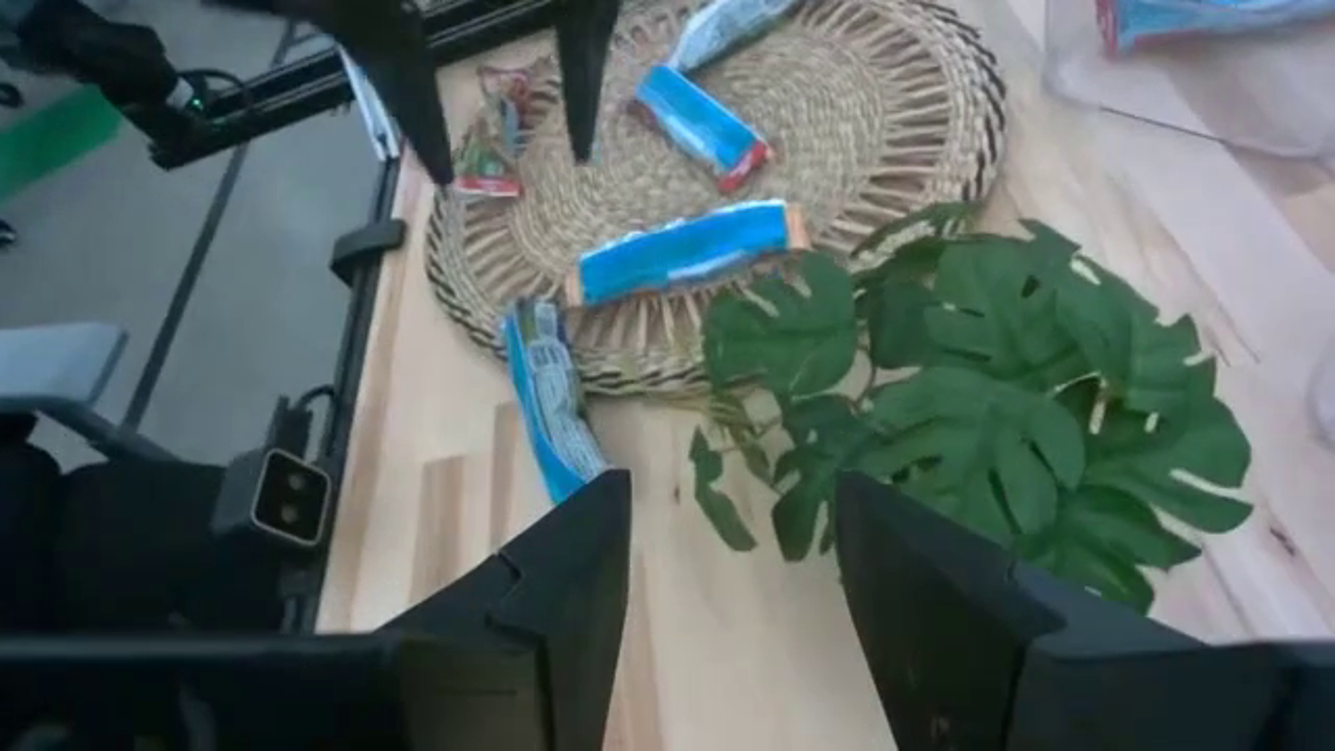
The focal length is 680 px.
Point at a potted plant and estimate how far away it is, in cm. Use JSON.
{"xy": [1031, 407], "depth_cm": 16.4}
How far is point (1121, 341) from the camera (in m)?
0.168
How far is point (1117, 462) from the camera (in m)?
0.164
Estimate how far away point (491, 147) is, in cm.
49.8
